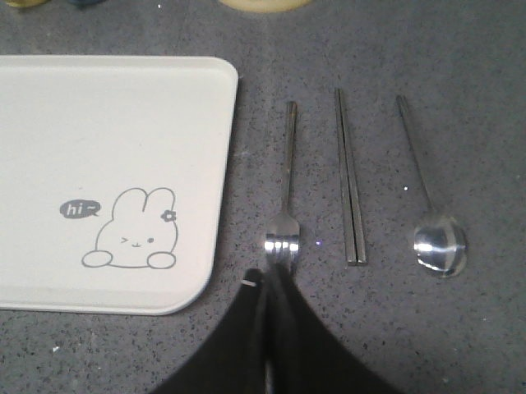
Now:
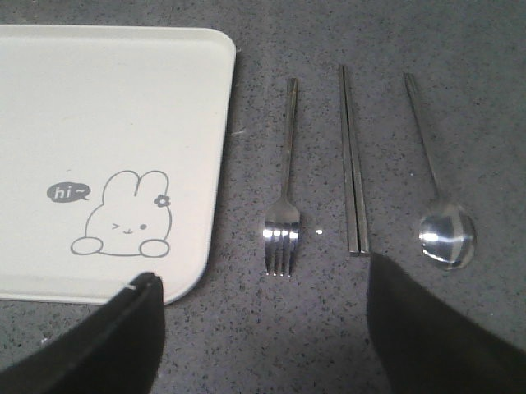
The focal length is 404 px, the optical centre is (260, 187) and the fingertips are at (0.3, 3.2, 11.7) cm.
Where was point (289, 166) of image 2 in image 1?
[289, 182]
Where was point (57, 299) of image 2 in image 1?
[69, 309]
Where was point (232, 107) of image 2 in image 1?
[234, 129]
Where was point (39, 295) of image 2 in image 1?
[52, 306]
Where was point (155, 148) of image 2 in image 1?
[162, 167]
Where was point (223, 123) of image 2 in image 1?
[226, 143]
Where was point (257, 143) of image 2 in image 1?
[259, 161]
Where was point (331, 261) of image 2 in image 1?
[330, 270]
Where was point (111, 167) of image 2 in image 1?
[120, 185]
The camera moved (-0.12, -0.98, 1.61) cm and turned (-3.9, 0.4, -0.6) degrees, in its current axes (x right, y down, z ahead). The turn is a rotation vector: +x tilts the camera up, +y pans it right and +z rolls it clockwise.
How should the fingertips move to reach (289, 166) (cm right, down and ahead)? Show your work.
Same point in image 1: (289, 182)
Lens distortion: small
With the camera's turn undone = (289, 182) rotated by (3.9, -0.4, 0.6) degrees = (286, 155)
Disparity in y = 155 - 166 = -11 px
Pixels from centre = 155 - 187 = -32 px
Depth = (focal length × move down - pixels from centre × move ahead) / disparity = (404 × (-0.98) - (-32) × 1.61) / (-11) = (-395.92 - (-51.52)) / (-11) = -344.4 / (-11) = 31.3 cm
Right of the camera = (x - centre x) × depth / focal length = (289 - 260) × 31.3 / 404 = 2.2 cm
Down from the camera = (y - centre y) × depth / focal length = (166 - 187) × 31.3 / 404 = -1.6 cm
From the fingertips = (right, down, depth) - fingertips = (2.2, -1.6, 31.3) - (0.3, 3.2, 11.7) = (1.9, -4.8, 19.6) cm
Between the fingers? no
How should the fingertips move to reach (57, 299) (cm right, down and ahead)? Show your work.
Same point in image 1: (69, 309)
Lens distortion: small
With the camera's turn undone = (69, 309) rotated by (3.9, -0.4, 0.6) degrees = (68, 278)
Disparity in y = 278 - 299 = -21 px
Pixels from centre = 278 - 187 = 91 px
Depth = (focal length × move down - pixels from centre × move ahead) / disparity = (404 × (-0.98) - 91 × 1.61) / (-21) = (-395.92 - 146.51) / (-21) = -542.43 / (-21) = 25.8 cm
Right of the camera ≈ -12.8 cm
Down from the camera ≈ 7.1 cm
From the fingertips = (right, down, depth) - fingertips = (-12.8, 7.1, 25.8) - (0.3, 3.2, 11.7) = (-13.1, 3.9, 14.1) cm
Between the fingers? no
